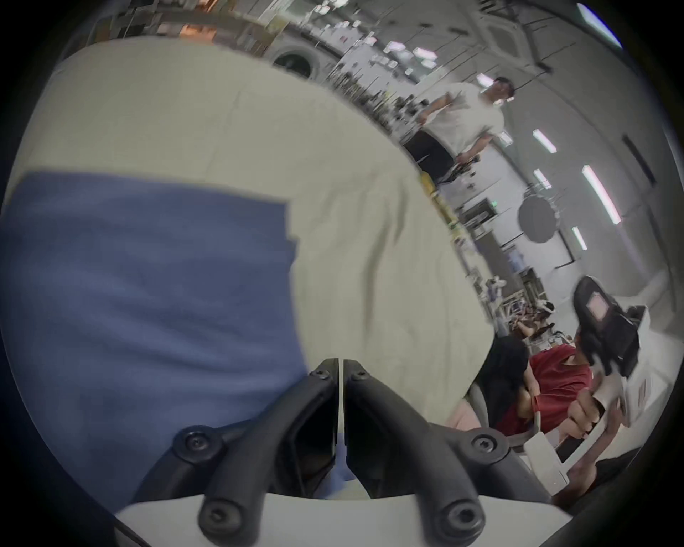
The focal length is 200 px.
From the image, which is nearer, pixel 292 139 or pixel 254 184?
pixel 254 184

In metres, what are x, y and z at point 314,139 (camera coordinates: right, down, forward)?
(-0.045, -0.216, 0.276)

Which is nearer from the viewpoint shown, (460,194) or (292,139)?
(292,139)

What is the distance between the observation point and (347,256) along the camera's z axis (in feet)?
0.70

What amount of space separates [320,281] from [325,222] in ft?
0.23

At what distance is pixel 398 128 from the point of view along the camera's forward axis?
3960 millimetres

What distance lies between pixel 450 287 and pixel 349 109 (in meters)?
0.77

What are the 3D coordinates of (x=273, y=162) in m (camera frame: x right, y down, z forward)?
(-0.076, -0.124, 0.194)

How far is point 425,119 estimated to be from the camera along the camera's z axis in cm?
124.5

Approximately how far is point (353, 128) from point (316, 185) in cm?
40.0

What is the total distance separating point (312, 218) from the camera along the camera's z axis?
0.657 ft

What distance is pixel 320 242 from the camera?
19.7cm

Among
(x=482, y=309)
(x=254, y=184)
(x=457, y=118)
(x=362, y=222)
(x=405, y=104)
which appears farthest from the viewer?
(x=405, y=104)

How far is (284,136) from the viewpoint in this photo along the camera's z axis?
229 mm

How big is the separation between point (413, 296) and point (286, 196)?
8.20 inches

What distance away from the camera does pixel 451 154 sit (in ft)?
4.45

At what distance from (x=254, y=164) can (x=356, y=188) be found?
16.0cm

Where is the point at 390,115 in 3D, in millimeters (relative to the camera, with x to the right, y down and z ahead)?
(1264, -4148, 4112)

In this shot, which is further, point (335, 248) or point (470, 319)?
point (470, 319)

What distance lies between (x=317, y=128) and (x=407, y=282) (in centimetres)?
31.5

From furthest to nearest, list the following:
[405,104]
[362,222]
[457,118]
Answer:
1. [405,104]
2. [457,118]
3. [362,222]

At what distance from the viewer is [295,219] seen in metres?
0.18

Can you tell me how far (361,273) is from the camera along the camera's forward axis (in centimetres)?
21.2
